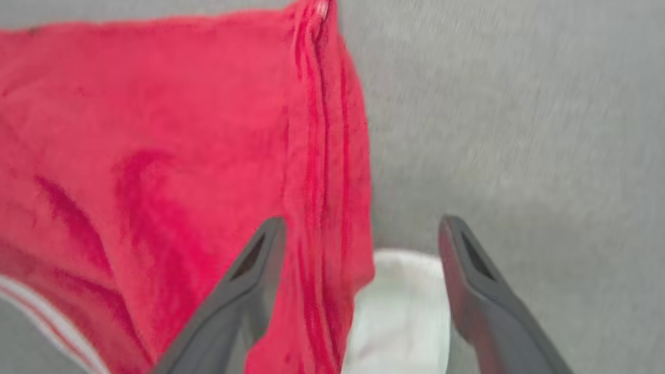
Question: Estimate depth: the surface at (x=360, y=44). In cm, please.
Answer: Looks like 24 centimetres.

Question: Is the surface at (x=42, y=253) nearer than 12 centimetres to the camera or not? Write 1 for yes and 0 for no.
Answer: 0

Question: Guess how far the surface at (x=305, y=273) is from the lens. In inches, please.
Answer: 8 inches, roughly.

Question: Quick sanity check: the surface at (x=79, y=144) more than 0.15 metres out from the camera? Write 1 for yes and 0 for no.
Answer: 1

